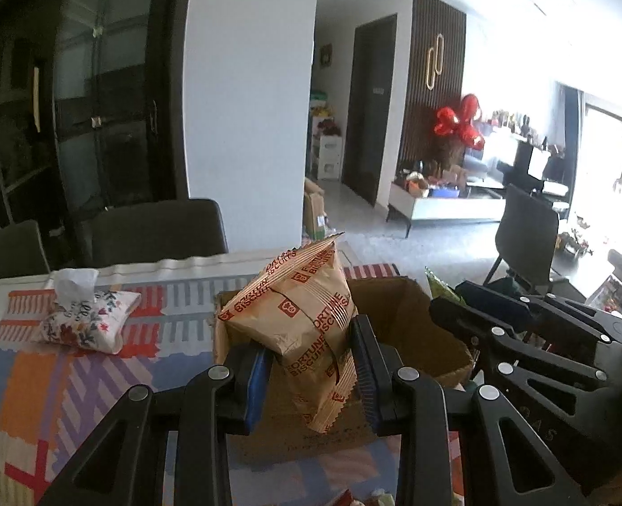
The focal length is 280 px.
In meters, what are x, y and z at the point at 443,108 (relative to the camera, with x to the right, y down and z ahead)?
(1.202, -1.307, 2.041)

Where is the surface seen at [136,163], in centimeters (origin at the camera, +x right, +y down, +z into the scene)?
(-90.1, -45.8, 115.9)

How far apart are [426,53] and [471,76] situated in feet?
2.034

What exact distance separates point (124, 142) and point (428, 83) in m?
2.340

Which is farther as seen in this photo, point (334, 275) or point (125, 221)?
point (125, 221)

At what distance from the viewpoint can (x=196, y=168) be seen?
1.188m

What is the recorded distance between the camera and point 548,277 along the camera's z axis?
0.958 meters

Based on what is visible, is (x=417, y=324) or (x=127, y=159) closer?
(x=417, y=324)

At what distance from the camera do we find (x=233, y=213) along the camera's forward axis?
4.490 feet

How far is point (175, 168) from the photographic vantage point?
1.150m

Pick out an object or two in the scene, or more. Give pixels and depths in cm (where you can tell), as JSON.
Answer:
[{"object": "open cardboard box", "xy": [414, 332], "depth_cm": 32.0}, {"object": "floral tissue pack", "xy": [83, 323], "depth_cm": 31.9}, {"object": "coloured patterned cloth", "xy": [48, 377]}]

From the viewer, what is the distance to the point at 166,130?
1108 millimetres

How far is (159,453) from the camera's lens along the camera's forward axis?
0.182 ft

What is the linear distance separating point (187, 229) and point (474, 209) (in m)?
2.685

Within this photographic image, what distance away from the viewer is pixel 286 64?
3.456ft

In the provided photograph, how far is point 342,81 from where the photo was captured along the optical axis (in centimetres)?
310.9

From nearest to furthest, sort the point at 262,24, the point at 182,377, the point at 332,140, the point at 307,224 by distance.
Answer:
the point at 182,377, the point at 262,24, the point at 307,224, the point at 332,140

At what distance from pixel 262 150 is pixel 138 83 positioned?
746 mm
